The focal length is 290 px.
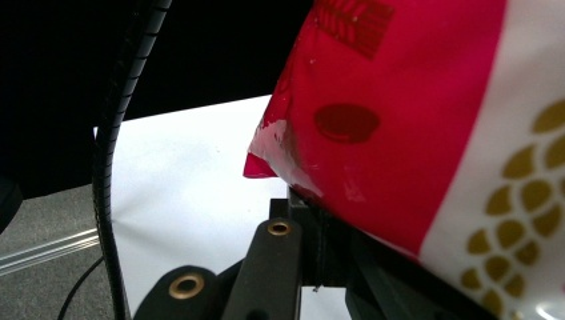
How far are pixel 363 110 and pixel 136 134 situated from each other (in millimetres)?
351

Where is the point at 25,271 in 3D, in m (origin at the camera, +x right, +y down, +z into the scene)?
(-0.841, 0.366, 0.946)

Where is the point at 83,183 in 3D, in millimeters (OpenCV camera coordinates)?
(-746, 88, 1079)

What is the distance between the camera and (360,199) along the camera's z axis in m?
0.061

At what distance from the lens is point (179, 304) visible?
51mm

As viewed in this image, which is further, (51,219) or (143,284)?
(51,219)

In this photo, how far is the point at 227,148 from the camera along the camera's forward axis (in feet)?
1.098

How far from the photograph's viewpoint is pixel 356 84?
0.177 feet

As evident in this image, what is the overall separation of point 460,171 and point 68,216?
142.1 cm

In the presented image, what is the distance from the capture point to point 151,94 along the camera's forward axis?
890mm

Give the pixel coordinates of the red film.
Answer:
(401, 120)

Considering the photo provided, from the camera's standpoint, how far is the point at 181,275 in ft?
0.188

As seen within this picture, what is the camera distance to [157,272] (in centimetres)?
20.2

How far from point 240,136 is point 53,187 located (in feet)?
3.354

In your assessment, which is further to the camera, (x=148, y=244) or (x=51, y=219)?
(x=51, y=219)

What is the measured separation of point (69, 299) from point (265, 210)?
95.6 centimetres

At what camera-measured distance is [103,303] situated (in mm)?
867

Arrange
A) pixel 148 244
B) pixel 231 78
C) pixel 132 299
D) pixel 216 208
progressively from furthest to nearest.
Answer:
pixel 231 78, pixel 216 208, pixel 148 244, pixel 132 299
